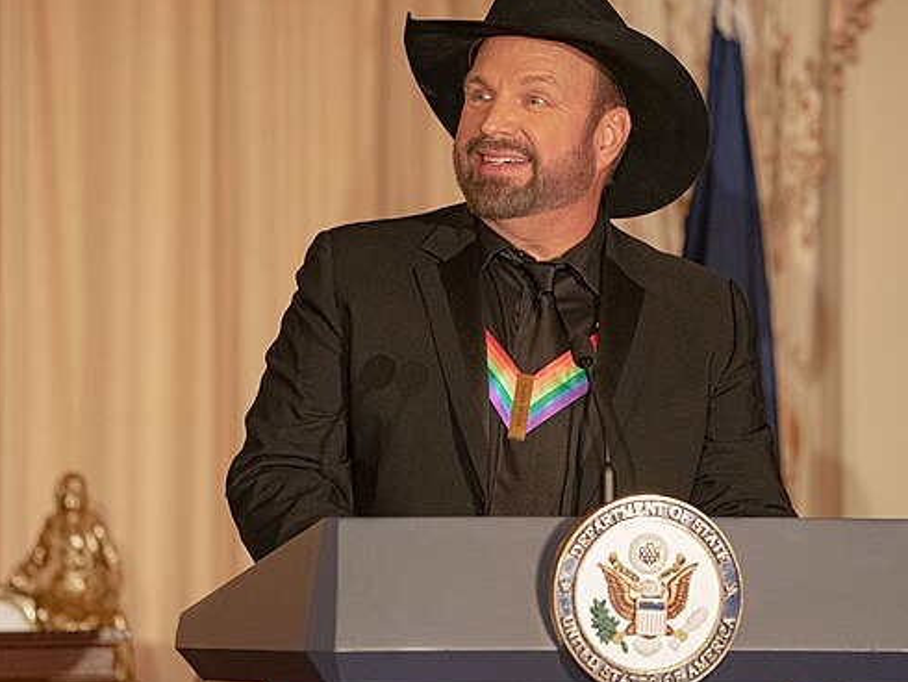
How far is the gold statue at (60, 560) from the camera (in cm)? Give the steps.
Endpoints: (69, 471), (69, 630)
Actual size ≈ 38.1 cm
Size in pixels = 630 - 471 = 159 px
Focal length ≈ 3180 px
Distance = focal length · actual size / size in pixels = 3180 · 38.1 / 159 = 762.0 cm
